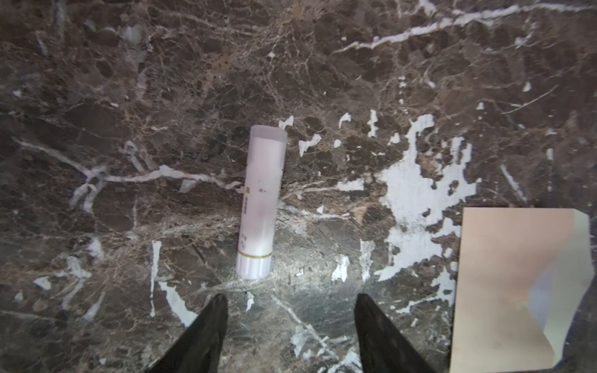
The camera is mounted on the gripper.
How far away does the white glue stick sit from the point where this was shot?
I'd estimate 5.4 inches.

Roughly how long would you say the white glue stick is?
3.8 inches or so.

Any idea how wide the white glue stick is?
Around 0.9 inches across.

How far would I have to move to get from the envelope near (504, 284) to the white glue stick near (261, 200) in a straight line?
Looks like 10.4 inches.

